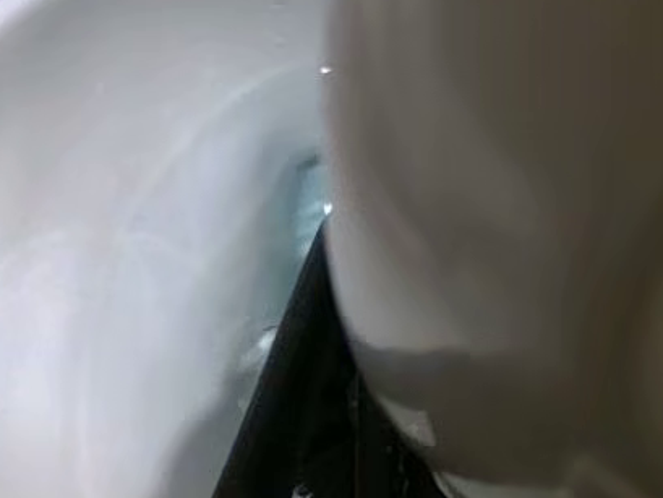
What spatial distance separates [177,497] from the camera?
0.355 meters

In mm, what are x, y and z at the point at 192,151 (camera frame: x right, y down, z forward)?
(-45, -32, 344)

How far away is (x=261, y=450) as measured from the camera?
0.092m

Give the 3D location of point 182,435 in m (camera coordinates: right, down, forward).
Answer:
(-0.051, 0.063, 0.358)

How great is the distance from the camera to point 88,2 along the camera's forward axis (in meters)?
0.279

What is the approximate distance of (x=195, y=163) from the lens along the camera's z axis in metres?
0.348

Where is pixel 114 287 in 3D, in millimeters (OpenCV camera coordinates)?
(-70, 12, 344)

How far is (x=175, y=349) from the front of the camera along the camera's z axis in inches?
14.15

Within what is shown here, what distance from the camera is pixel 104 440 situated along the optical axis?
34.6cm

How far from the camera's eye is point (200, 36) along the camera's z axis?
1.014 feet

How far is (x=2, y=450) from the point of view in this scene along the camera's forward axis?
0.328 metres

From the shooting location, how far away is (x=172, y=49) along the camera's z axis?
30.8 centimetres

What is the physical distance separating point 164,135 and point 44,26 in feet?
0.207

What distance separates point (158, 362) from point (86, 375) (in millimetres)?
25
